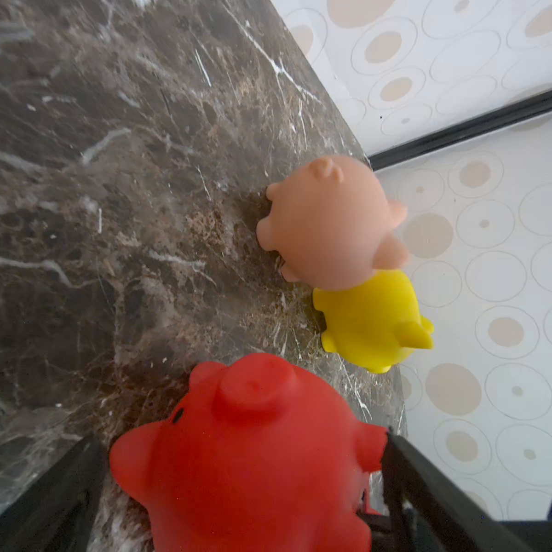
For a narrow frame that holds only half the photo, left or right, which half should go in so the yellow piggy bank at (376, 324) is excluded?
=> left
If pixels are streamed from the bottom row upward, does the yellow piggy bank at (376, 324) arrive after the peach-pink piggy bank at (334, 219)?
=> no
